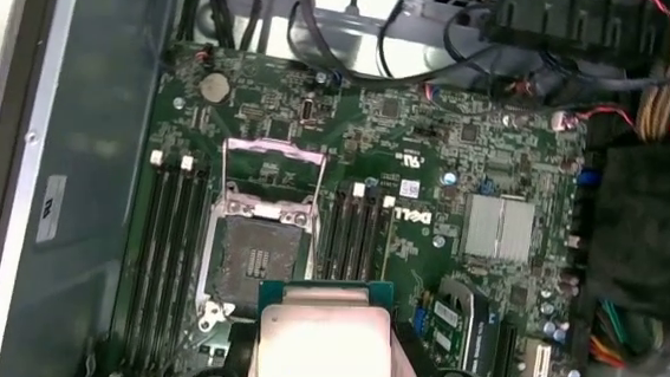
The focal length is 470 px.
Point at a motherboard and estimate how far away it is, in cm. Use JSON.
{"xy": [285, 171], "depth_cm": 32.5}
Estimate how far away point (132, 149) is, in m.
0.306
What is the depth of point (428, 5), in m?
0.347
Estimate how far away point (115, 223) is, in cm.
29.7
